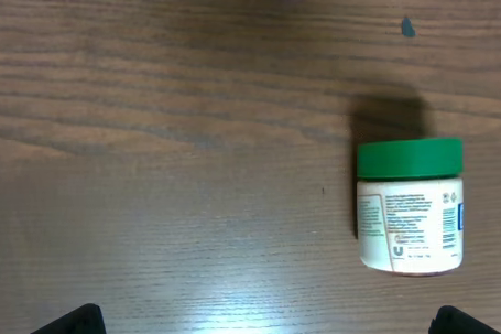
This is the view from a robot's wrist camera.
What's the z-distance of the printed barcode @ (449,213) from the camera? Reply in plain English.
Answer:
I'd estimate 213 millimetres.
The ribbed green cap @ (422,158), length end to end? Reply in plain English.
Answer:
About 62 millimetres, I think.
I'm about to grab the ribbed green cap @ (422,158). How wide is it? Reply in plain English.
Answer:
Something like 23 millimetres.
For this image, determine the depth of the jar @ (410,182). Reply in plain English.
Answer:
Close to 211 millimetres.
